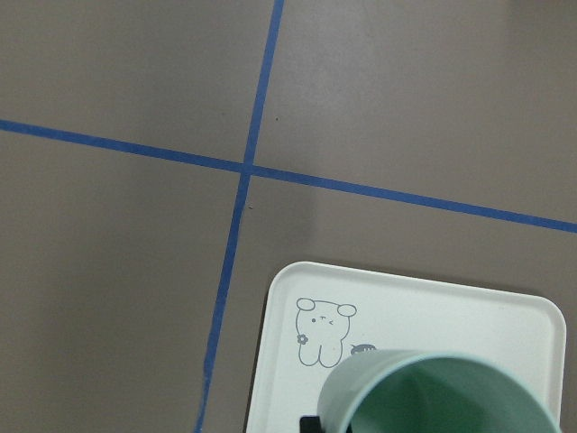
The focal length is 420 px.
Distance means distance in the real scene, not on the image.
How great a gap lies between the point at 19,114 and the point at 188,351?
276 mm

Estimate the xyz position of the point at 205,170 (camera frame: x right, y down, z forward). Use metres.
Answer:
(-0.083, -0.043, 0.408)

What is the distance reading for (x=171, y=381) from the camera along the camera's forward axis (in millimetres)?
387

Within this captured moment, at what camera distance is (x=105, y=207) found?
1.294ft

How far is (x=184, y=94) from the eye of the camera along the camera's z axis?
41.3 centimetres

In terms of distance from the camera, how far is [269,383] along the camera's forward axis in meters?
0.394

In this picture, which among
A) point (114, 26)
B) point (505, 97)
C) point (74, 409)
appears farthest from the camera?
point (505, 97)

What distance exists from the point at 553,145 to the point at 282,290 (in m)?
0.333

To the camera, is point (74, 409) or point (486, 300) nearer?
point (74, 409)

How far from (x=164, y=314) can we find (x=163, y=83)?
0.736 feet

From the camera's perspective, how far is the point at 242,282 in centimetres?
40.2

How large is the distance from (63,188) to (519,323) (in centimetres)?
47.1

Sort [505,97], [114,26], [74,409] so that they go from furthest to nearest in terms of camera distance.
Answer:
[505,97]
[114,26]
[74,409]

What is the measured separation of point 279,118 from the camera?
42.1 centimetres

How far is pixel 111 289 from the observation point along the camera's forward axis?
38.8cm

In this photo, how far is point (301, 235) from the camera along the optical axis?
413 millimetres

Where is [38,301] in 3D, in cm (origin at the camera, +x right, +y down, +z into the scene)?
(-23.0, 7.9, 38.0)

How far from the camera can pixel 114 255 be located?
0.391m

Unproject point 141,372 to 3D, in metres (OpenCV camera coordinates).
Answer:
(-0.137, 0.145, 0.385)

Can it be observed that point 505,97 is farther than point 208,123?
Yes

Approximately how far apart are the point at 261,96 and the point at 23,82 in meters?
0.226

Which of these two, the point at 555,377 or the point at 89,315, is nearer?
the point at 89,315

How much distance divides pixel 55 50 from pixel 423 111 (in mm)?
373
